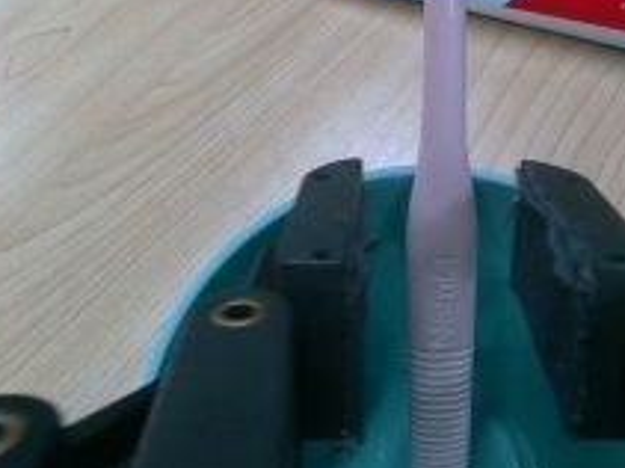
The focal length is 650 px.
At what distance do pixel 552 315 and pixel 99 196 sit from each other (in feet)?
0.59

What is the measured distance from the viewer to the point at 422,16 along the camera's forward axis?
26.4 centimetres

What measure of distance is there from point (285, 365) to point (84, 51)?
0.749 ft

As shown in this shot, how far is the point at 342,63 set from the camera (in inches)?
9.97

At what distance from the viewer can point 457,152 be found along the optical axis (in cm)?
8.9

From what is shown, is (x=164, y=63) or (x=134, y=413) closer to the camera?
(x=134, y=413)

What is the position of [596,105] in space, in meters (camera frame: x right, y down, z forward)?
(0.111, -0.051, 0.238)

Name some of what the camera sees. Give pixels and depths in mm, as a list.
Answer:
- pale pink toothbrush (445,226): 93 mm

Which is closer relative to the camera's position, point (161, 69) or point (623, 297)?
point (623, 297)

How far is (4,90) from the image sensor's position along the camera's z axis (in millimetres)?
254

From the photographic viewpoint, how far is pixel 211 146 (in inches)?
9.37

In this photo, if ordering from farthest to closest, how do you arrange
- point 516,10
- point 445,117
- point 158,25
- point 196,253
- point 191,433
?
point 158,25, point 516,10, point 196,253, point 445,117, point 191,433

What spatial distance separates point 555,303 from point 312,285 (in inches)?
1.32

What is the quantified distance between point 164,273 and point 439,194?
142mm

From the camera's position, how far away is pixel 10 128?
0.25m

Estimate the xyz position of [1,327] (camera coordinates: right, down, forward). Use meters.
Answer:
(-0.094, 0.028, 0.211)

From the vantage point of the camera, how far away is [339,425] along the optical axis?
3.12 inches

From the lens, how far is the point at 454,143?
0.09 m
